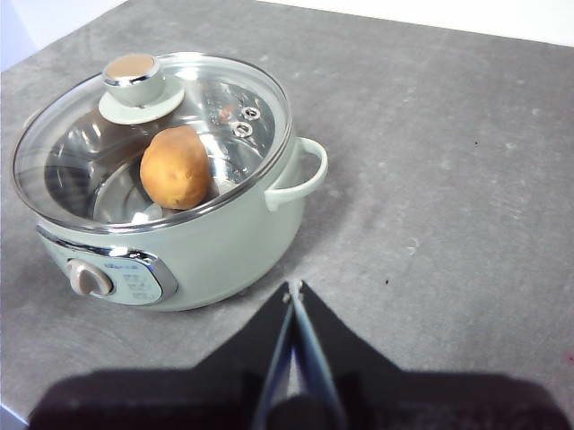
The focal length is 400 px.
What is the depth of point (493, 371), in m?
0.328
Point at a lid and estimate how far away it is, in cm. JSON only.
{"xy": [76, 159], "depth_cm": 40.0}
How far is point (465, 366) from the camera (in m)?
0.333
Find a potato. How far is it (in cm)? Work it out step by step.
Position in the image: (174, 169)
Edge pixels: (142, 180), (207, 158)
Span in the image = √((207 − 142)² + (180 − 158)²) = 69 px
Physical span ≈ 6.5 cm
Distance from the camera = focal length × physical span / span in the image = 400 × 6.5 / 69 = 37.7 cm
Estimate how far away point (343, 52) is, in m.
0.682
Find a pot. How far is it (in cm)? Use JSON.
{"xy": [130, 251], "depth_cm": 29.5}
